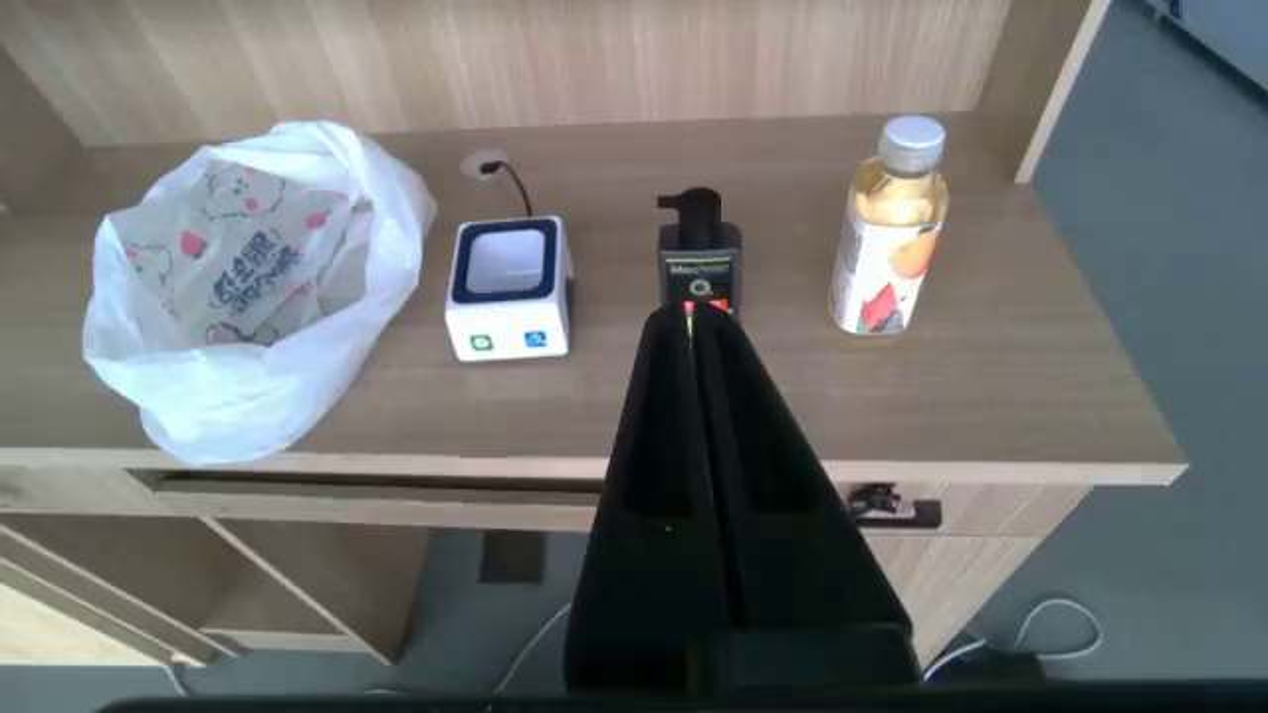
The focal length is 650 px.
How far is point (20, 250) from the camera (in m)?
0.696
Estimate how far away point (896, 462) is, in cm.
47.0
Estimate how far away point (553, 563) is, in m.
1.180
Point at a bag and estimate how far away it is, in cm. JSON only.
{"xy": [258, 268], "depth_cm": 62.9}
